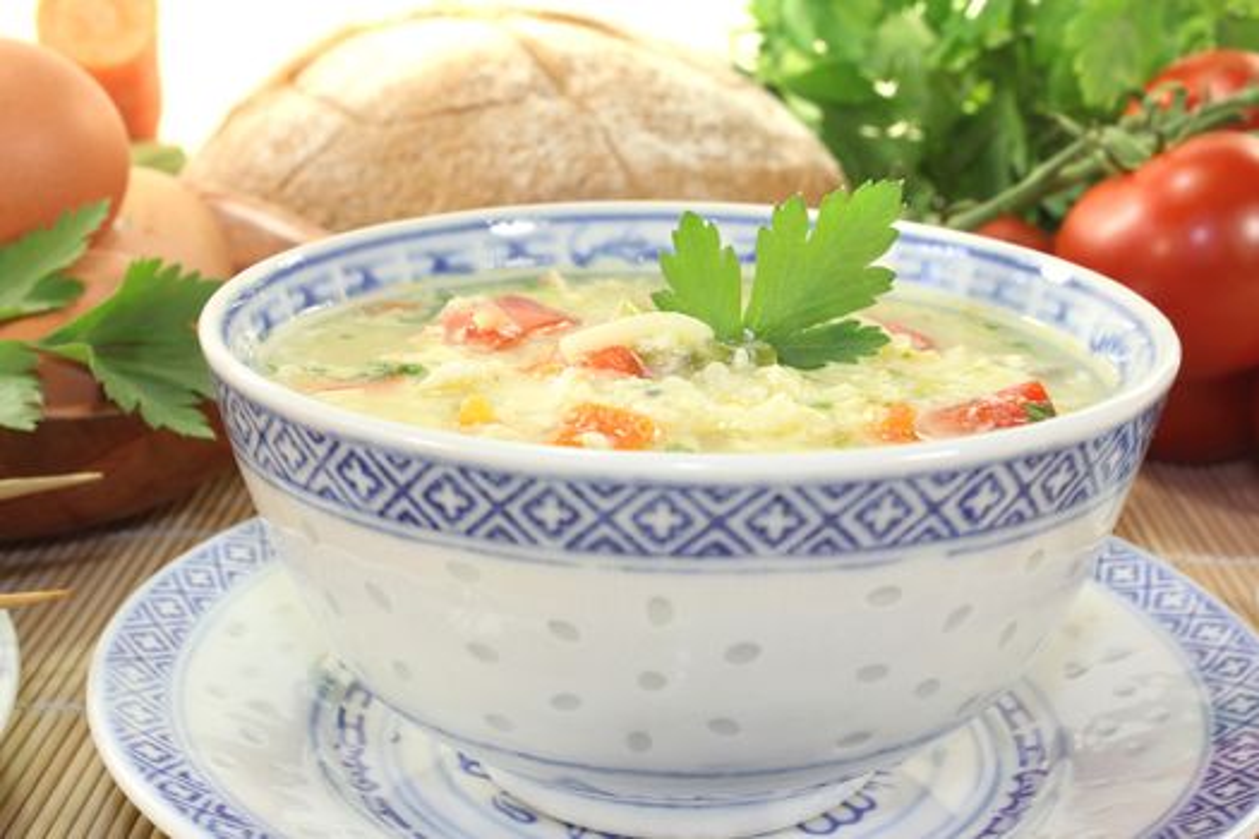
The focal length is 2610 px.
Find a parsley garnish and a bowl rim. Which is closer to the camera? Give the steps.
Parsley garnish: pixel (792, 276), depth ≈ 42.5 cm
Bowl rim: pixel (687, 461), depth ≈ 34.4 cm
Comparison: 34.4 < 42.5
Answer: bowl rim
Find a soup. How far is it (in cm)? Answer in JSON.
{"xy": [672, 372], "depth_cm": 41.9}
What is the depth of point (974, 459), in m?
0.353
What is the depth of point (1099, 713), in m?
0.427
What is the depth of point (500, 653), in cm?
36.7
